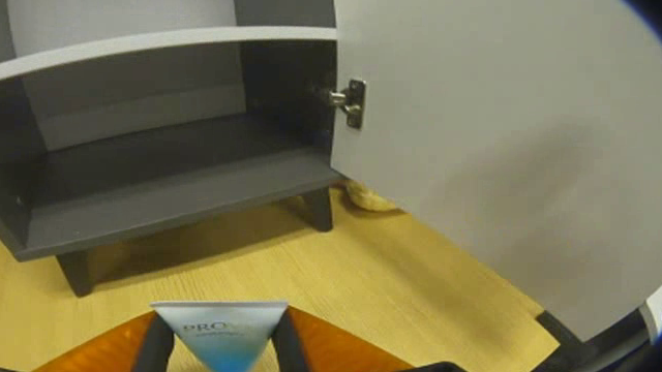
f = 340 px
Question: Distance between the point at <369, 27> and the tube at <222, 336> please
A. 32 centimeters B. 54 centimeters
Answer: A. 32 centimeters

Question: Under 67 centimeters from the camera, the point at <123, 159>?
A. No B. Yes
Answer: B. Yes

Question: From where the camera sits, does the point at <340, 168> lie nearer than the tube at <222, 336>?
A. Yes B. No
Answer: B. No

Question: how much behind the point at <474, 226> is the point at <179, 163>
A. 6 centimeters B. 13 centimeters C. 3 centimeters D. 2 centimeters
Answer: B. 13 centimeters

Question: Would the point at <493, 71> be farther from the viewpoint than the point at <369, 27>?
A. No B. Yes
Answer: A. No

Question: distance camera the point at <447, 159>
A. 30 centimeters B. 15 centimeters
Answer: A. 30 centimeters

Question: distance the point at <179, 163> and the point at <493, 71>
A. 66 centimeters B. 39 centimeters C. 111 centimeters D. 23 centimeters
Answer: B. 39 centimeters

